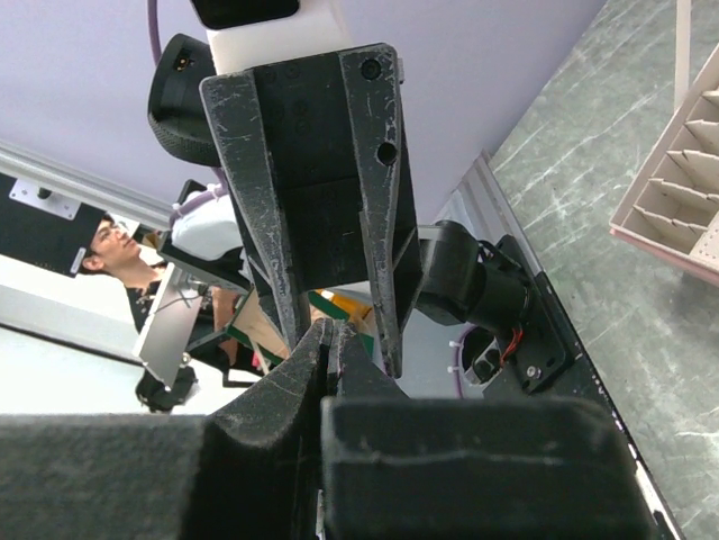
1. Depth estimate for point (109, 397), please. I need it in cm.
293.4 centimeters.
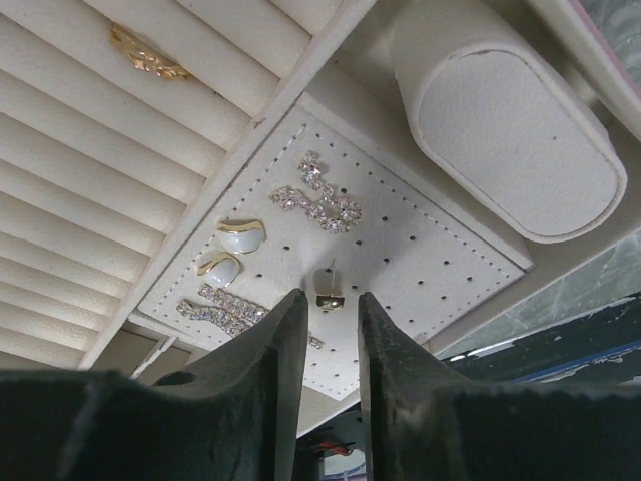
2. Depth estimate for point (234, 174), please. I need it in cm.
12.0 centimeters.
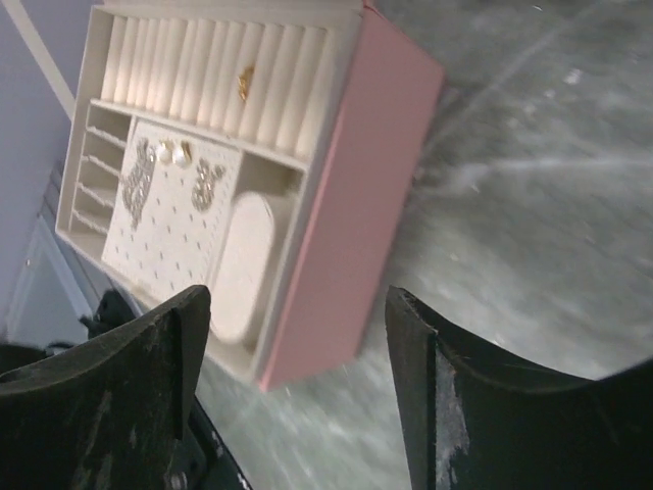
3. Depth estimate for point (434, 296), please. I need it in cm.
23.9 centimeters.
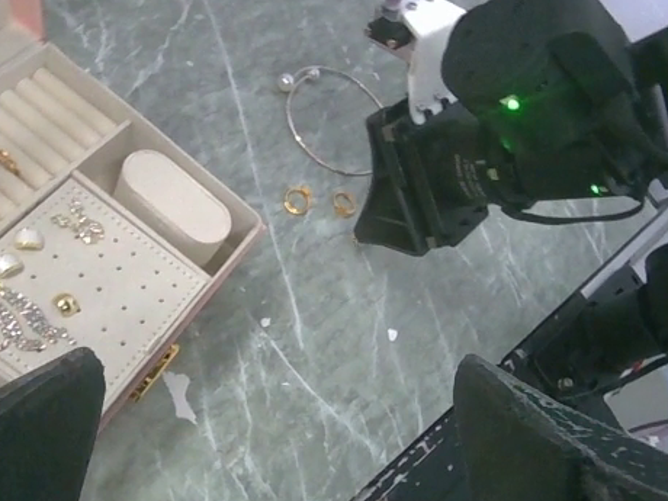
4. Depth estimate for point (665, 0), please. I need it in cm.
71.5 centimeters.
